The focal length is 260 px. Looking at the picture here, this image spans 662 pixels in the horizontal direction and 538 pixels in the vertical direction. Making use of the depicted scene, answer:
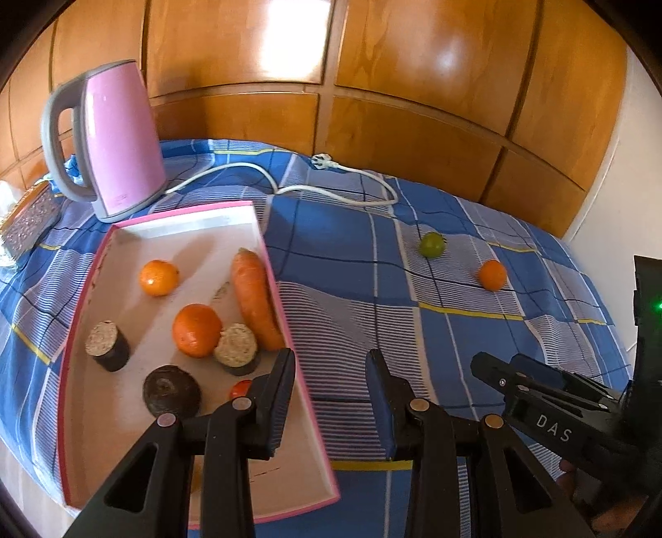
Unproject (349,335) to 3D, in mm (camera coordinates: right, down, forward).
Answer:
(17, 40, 211)

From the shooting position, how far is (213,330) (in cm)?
16.0

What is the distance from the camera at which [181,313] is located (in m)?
0.157

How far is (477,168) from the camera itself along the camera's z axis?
0.432m

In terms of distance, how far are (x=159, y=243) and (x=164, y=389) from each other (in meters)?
0.189

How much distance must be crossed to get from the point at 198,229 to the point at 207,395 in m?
0.197

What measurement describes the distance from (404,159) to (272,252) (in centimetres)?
34.6

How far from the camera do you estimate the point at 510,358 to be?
0.698ft

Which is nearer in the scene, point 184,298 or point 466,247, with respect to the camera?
point 184,298

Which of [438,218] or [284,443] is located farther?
[438,218]

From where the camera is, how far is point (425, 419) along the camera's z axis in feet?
0.225

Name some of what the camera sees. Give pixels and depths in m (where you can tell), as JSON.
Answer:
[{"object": "carrot", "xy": [253, 296], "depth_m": 0.192}, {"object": "pink-rimmed tray", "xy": [221, 258], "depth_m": 0.243}, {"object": "small red fruit", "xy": [241, 388]}, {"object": "pink kettle", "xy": [118, 139]}, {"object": "blue checked cloth", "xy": [352, 257], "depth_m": 0.281}]

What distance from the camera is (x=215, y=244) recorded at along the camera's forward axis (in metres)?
0.256

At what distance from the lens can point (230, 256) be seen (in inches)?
9.72

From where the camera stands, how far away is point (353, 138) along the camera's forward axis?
1.367ft

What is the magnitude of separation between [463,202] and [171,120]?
61.7 centimetres

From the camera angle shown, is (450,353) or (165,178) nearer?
(450,353)

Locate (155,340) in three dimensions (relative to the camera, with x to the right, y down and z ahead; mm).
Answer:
(-143, 43, 171)
